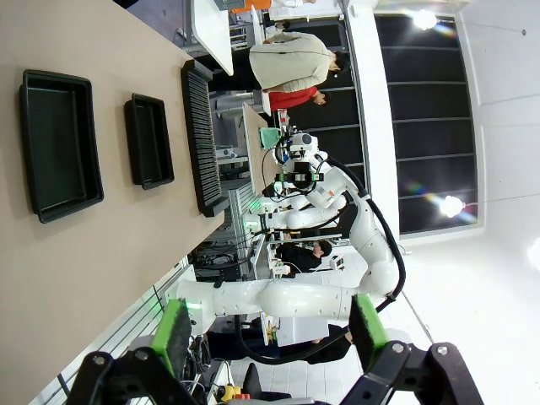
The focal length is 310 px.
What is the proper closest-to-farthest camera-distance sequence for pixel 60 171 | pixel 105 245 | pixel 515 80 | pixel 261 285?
pixel 60 171
pixel 105 245
pixel 261 285
pixel 515 80

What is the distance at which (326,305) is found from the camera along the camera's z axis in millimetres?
858

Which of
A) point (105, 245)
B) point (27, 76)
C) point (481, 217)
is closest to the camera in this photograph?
point (27, 76)

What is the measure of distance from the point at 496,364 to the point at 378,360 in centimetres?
343.3

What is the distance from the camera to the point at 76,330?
0.345 meters

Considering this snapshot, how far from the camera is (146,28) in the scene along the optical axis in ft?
1.971

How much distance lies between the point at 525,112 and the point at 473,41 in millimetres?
1708

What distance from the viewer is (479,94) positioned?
13.776 ft

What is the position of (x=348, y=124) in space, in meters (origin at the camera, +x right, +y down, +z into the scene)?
(1.361, -1.440, 5.092)

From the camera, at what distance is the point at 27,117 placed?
0.876ft

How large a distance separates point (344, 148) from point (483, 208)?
293.0 cm

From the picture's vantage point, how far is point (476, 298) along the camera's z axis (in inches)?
128.65

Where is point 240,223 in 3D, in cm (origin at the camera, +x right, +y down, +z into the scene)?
(-19.4, 10.6, 193.7)

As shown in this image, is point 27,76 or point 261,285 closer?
point 27,76

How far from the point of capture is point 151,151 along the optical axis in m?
0.636

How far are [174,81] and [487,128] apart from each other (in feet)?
17.805

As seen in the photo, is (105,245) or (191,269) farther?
(191,269)

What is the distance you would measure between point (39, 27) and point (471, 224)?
654.0 cm

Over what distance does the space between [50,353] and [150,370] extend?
1.103ft

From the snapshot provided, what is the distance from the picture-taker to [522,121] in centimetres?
321.5

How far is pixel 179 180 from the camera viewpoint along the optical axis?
78.1 centimetres

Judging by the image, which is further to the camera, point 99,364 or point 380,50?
point 380,50

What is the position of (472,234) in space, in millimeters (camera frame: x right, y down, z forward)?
(3801, 519, 4849)
